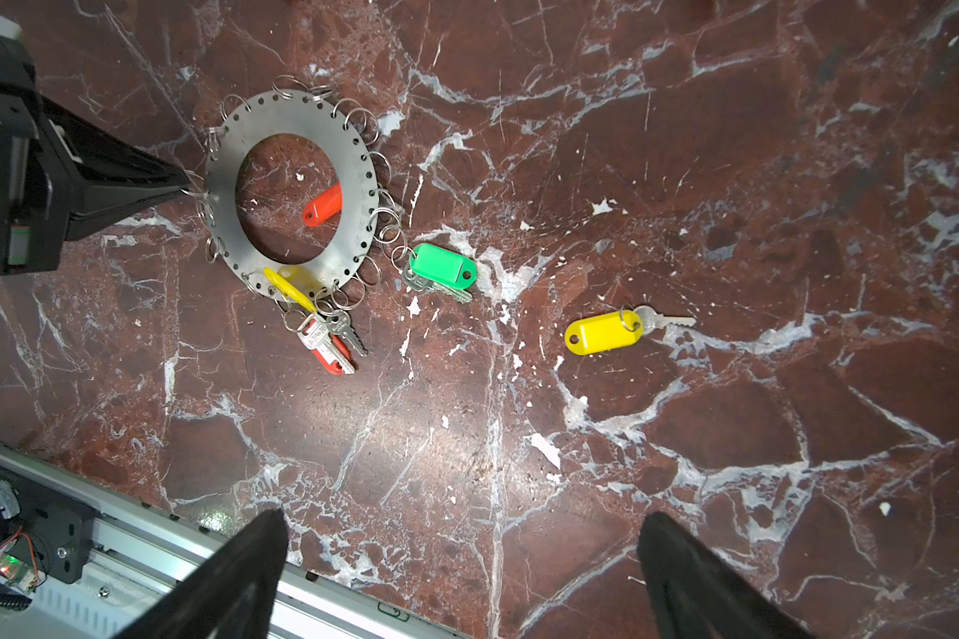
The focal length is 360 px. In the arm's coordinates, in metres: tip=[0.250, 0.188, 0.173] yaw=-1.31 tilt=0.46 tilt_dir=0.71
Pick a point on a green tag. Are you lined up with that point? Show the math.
Green tag: pixel (437, 262)
Going straight down, the gripper lands at: (502, 383)
Offset right in the image ~ -0.045 m
Offset up in the image ~ 0.080 m
Image right, in the arm's axes = (cos(yaw), sin(yaw)) = (cos(-1.31), sin(-1.31)) = (0.258, -0.966)
Image up, in the arm's axes = (-sin(yaw), cos(yaw)) = (0.966, 0.258)
Move = offset right * image right + offset up * image up = -0.045 * (0.258, -0.966) + 0.080 * (0.966, 0.258) = (0.066, 0.064) m
Goal = tip + move = (0.250, 0.188) + (0.066, 0.064) = (0.316, 0.252) m
Length of the move = sqrt(0.066**2 + 0.064**2) = 0.092 m
Lined up (within 0.02 m)? 0.092 >= 0.02, so no
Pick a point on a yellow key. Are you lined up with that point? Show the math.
Yellow key: pixel (596, 334)
Going straight down, the gripper lands at: (502, 383)
Offset right in the image ~ 0.062 m
Offset up in the image ~ 0.034 m
Image right, in the arm's axes = (cos(yaw), sin(yaw)) = (cos(-1.31), sin(-1.31)) = (0.258, -0.966)
Image up, in the arm's axes = (-sin(yaw), cos(yaw)) = (0.966, 0.258)
Move = offset right * image right + offset up * image up = 0.062 * (0.258, -0.966) + 0.034 * (0.966, 0.258) = (0.049, -0.051) m
Goal = tip + move = (0.250, 0.188) + (0.049, -0.051) = (0.299, 0.137) m
Length of the move = sqrt(0.049**2 + (-0.051)**2) = 0.071 m
Lined up (within 0.02 m)? 0.071 >= 0.02, so no
